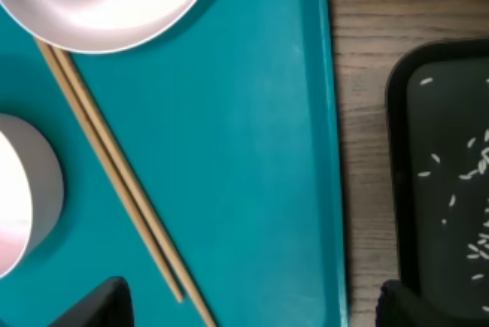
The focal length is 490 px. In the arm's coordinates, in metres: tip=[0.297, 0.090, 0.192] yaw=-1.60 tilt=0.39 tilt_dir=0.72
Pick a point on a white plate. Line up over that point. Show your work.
White plate: pixel (102, 17)
Spot straight below the gripper: (345, 139)
Gap right in the picture ≈ -0.156 m
Gap up in the picture ≈ 0.072 m
Picture right, in the arm's axes = (cos(yaw), sin(yaw)) = (cos(-1.60), sin(-1.60)) = (-0.029, -1.000)
Picture up, in the arm's axes = (-sin(yaw), cos(yaw)) = (1.000, -0.029)
Move = gap right × picture right + gap up × picture up = -0.156 × (-0.029, -1.000) + 0.072 × (1.000, -0.029) = (0.077, 0.154) m
Goal = tip + move = (0.297, 0.090) + (0.077, 0.154) = (0.374, 0.244) m
Length of the move = √(0.077² + 0.154²) = 0.172 m
Lined up before the move (within 0.02 m)? 0.172 ≥ 0.02, so no
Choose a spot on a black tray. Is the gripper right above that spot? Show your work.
Black tray: pixel (443, 109)
Spot straight below the gripper: (345, 139)
Gap right in the picture ≈ 0.053 m
Gap up in the picture ≈ 0.021 m
Picture right, in the arm's axes = (cos(yaw), sin(yaw)) = (cos(-1.60), sin(-1.60)) = (-0.029, -1.000)
Picture up, in the arm's axes = (-sin(yaw), cos(yaw)) = (1.000, -0.029)
Move = gap right × picture right + gap up × picture up = 0.053 × (-0.029, -1.000) + 0.021 × (1.000, -0.029) = (0.019, -0.054) m
Goal = tip + move = (0.297, 0.090) + (0.019, -0.054) = (0.316, 0.036) m
Length of the move = √(0.019² + (-0.054)²) = 0.057 m
Lined up (within 0.02 m)? 0.057 ≥ 0.02, so no
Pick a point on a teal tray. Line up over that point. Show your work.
Teal tray: pixel (215, 97)
Spot straight below the gripper: (345, 139)
Gap right in the picture ≈ -0.081 m
Gap up in the picture ≈ 0.023 m
Picture right, in the arm's axes = (cos(yaw), sin(yaw)) = (cos(-1.60), sin(-1.60)) = (-0.029, -1.000)
Picture up, in the arm's axes = (-sin(yaw), cos(yaw)) = (1.000, -0.029)
Move = gap right × picture right + gap up × picture up = -0.081 × (-0.029, -1.000) + 0.023 × (1.000, -0.029) = (0.025, 0.080) m
Goal = tip + move = (0.297, 0.090) + (0.025, 0.080) = (0.322, 0.170) m
Length of the move = √(0.025² + 0.080²) = 0.084 m
Lined up before the move (within 0.02 m)? 0.084 ≥ 0.02, so no
